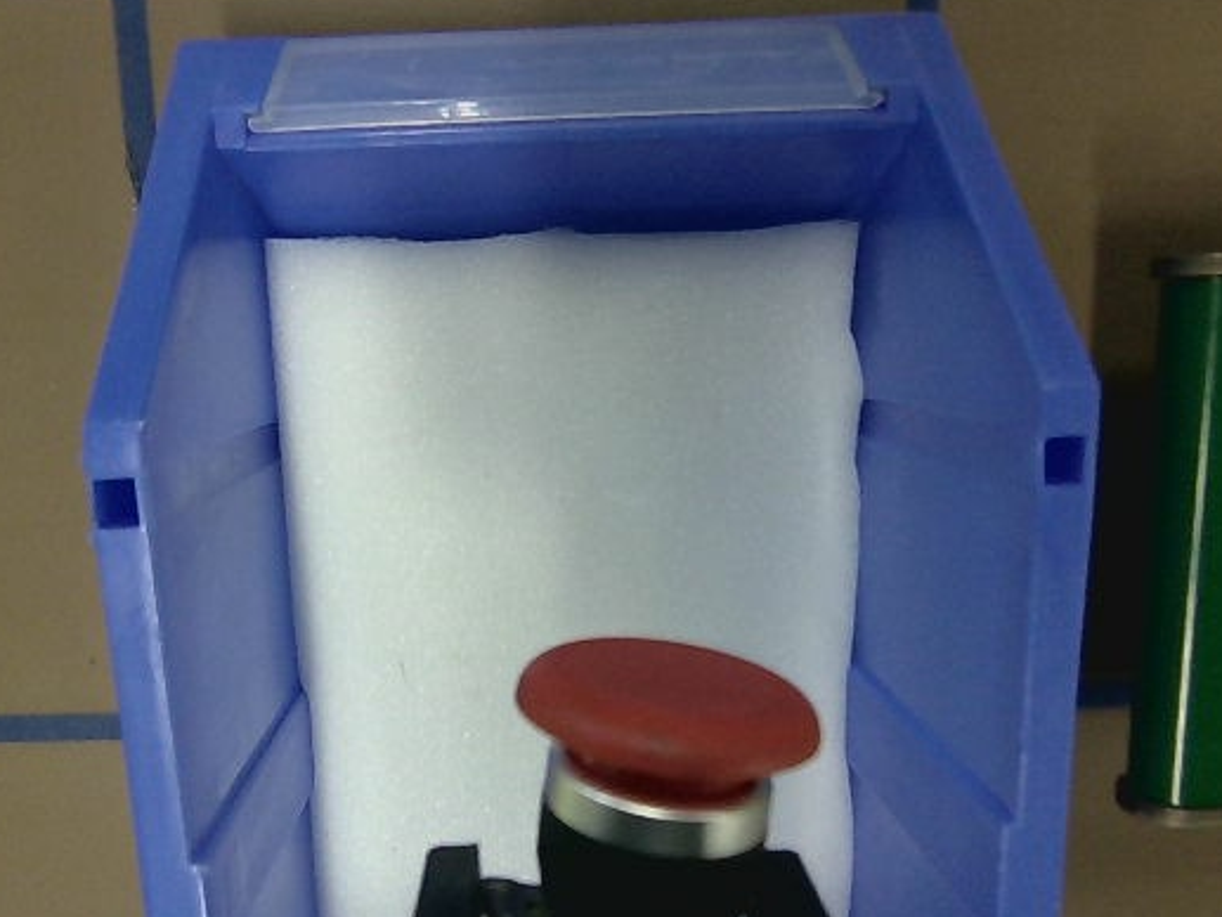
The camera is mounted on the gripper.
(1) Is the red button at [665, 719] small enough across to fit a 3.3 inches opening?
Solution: Yes
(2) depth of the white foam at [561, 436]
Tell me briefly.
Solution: Around 12.9 inches.
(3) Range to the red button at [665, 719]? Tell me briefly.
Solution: 5.4 inches or so.
